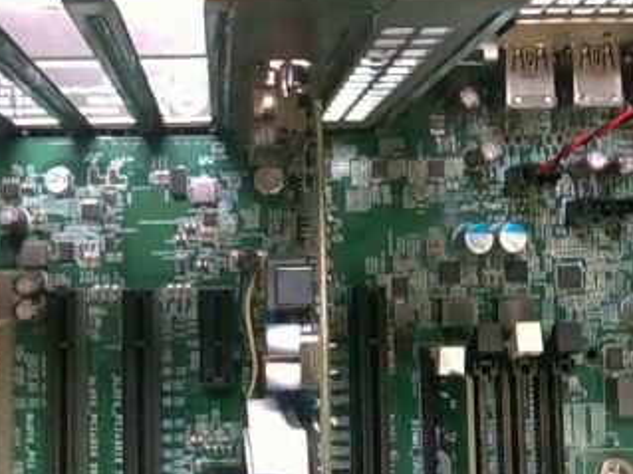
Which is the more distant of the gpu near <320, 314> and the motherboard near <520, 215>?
the motherboard

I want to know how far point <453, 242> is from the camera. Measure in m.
~0.223 m

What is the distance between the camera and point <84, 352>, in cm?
~20.9 cm

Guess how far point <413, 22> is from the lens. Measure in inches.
~4.8 in

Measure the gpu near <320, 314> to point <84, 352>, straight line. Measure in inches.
~3.3 in

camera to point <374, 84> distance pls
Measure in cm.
~16.6 cm

